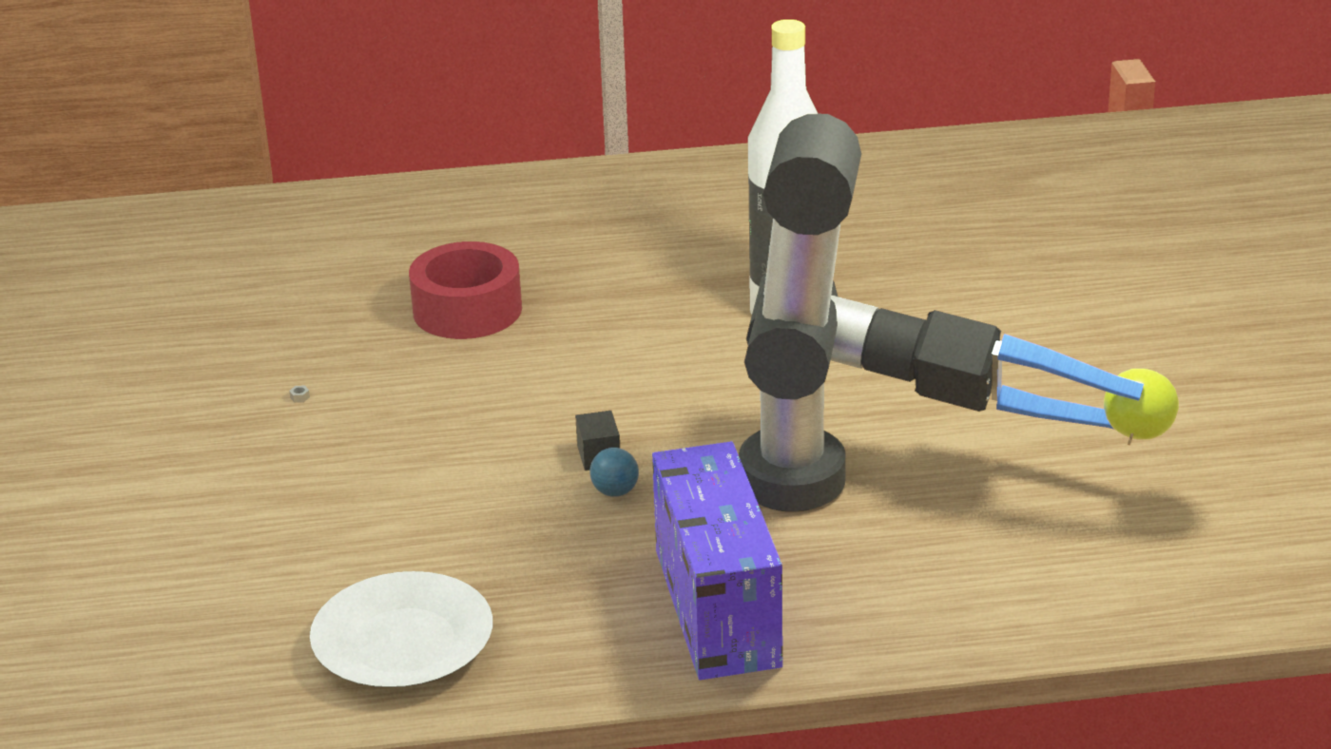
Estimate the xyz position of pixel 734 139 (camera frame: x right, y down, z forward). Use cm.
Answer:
(12.4, -42.4, 426.0)

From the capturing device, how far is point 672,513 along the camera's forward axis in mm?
1873

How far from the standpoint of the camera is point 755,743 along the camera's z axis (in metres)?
2.89

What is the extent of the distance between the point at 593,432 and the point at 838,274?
1.314 feet

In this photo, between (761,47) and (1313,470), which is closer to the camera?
(1313,470)

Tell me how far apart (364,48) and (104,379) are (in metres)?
2.47

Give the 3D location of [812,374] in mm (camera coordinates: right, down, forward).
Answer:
(122, 0, 1963)

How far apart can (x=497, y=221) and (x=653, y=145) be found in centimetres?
178.3

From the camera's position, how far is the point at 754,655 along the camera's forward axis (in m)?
1.85

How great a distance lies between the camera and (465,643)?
1882 millimetres

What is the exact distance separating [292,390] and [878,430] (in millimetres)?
547

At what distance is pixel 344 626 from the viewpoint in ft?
6.26

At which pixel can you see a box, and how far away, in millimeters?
[718,561], 1813 millimeters

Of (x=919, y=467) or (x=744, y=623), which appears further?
(x=919, y=467)

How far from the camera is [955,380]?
198.8cm

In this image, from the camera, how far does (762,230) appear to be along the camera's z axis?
2243 millimetres

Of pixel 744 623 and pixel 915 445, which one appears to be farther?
pixel 915 445

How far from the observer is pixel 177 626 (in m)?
1.93

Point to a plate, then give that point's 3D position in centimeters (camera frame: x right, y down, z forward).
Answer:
(401, 628), at (-21.3, 20.6, 191.2)
